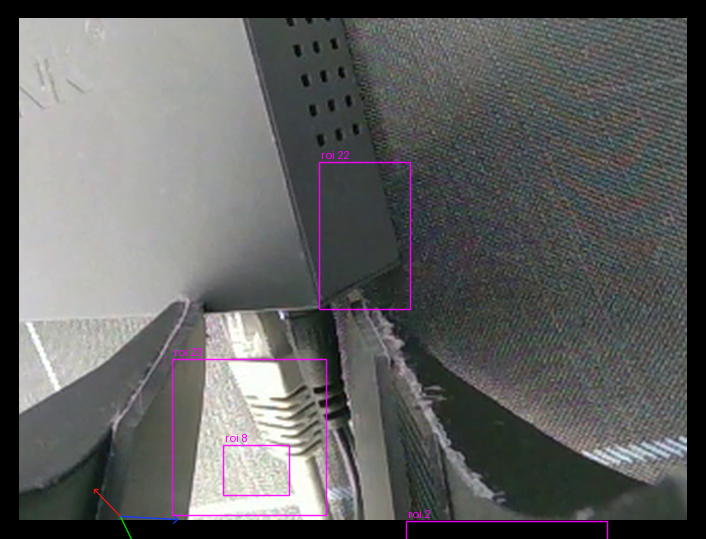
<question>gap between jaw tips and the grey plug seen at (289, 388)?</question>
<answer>Roughly 12 mm.</answer>
